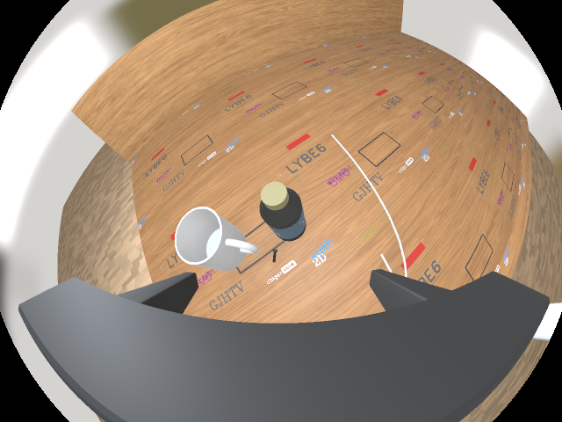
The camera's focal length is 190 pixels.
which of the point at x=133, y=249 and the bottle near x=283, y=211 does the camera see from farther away Looks like the point at x=133, y=249.
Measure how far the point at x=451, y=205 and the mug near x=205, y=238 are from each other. The distance is about 47.5 centimetres.
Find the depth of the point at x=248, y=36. I'd estimate 43.6 centimetres.
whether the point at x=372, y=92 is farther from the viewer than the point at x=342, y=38 no
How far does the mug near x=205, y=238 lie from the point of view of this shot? 31.3 centimetres or so.
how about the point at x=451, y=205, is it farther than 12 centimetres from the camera yes
